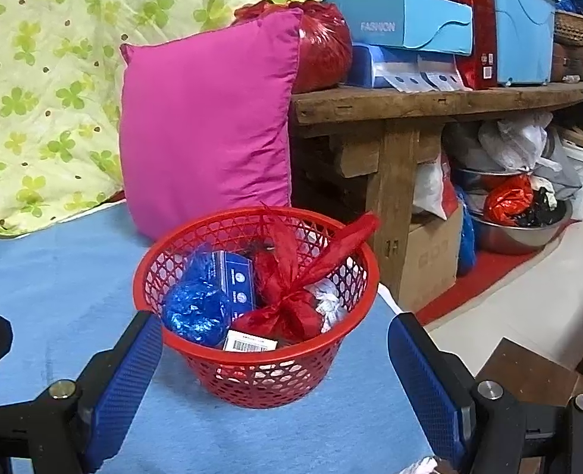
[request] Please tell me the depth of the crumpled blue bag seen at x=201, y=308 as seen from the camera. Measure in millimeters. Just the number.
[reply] 324
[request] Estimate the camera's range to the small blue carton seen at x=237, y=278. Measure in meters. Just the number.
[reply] 0.404
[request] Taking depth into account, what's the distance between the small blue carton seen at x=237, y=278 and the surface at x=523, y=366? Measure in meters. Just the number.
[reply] 0.584
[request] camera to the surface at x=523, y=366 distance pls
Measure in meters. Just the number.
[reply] 0.580
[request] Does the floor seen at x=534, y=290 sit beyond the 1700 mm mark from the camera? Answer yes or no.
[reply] No
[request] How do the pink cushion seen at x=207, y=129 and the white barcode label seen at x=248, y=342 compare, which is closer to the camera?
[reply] white barcode label
